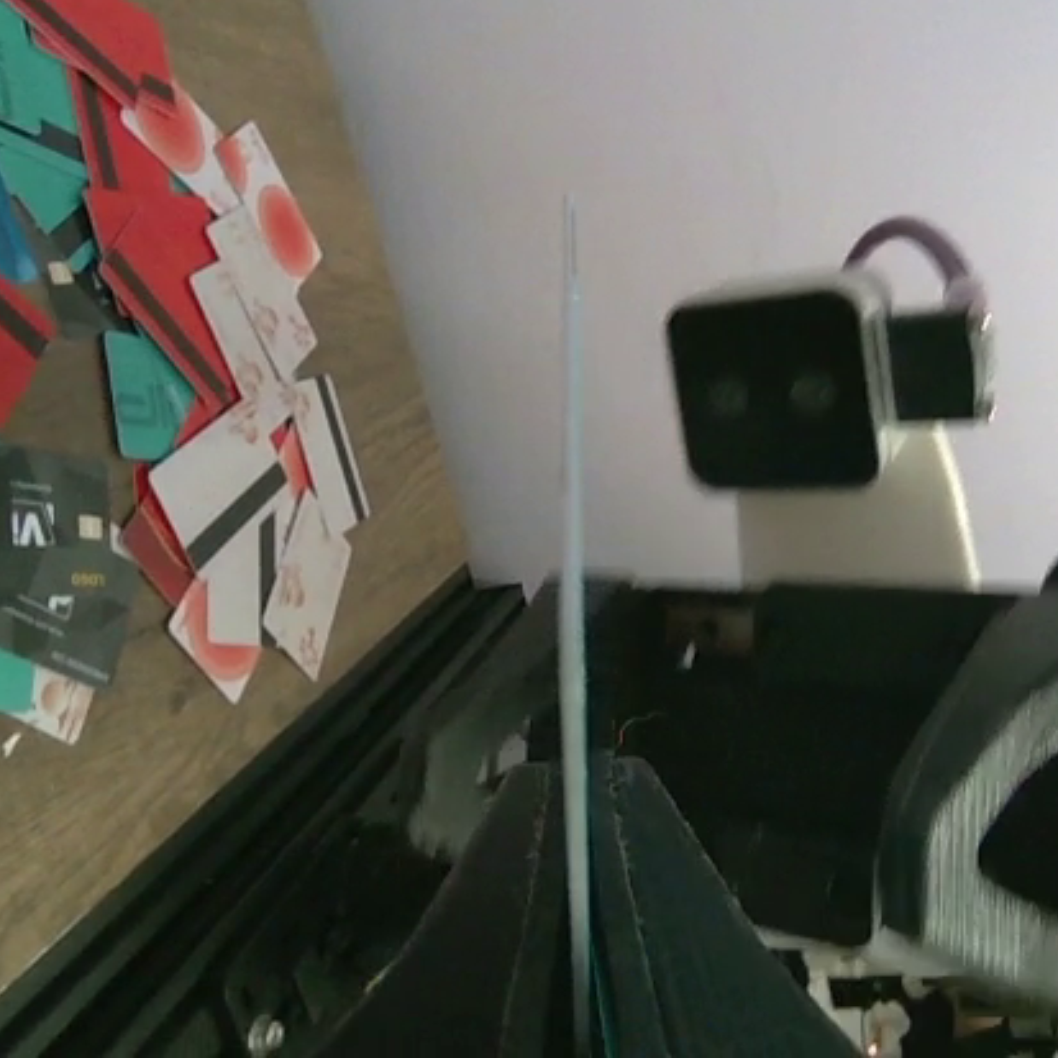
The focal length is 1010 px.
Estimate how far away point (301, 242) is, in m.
0.58
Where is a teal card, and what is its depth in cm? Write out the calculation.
Pixel: (149, 393)
Opposite edges: (144, 339), (160, 456)
Span in pixels = sqrt((160 - 144)^2 + (456 - 339)^2) = 118 px
Physical span ≈ 5.3 cm
Depth = focal length * physical span / span in pixels = 1010 * 5.3 / 118 = 45.4 cm
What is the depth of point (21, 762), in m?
0.34
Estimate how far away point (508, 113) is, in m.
0.70
